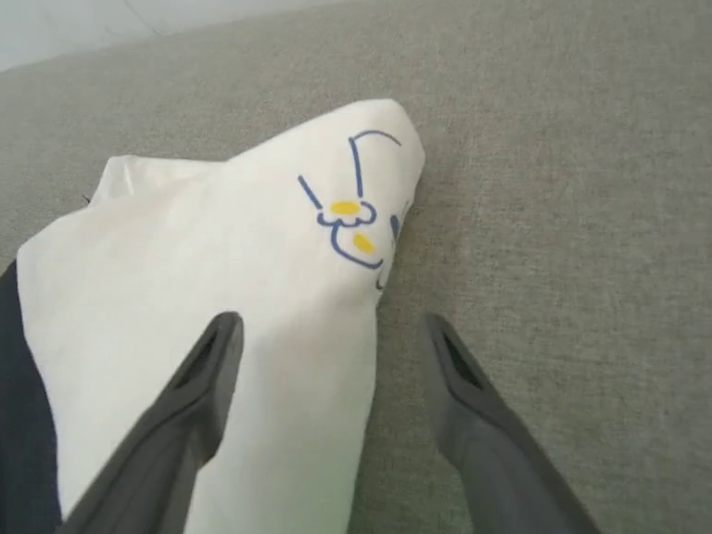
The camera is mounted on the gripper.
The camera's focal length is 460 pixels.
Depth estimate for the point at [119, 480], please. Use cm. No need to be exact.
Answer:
6
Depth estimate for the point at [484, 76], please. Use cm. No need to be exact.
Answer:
22
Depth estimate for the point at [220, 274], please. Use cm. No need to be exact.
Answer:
15
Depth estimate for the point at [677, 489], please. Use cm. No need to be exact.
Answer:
12
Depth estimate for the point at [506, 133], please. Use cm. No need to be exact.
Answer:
20
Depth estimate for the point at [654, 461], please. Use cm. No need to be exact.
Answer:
13
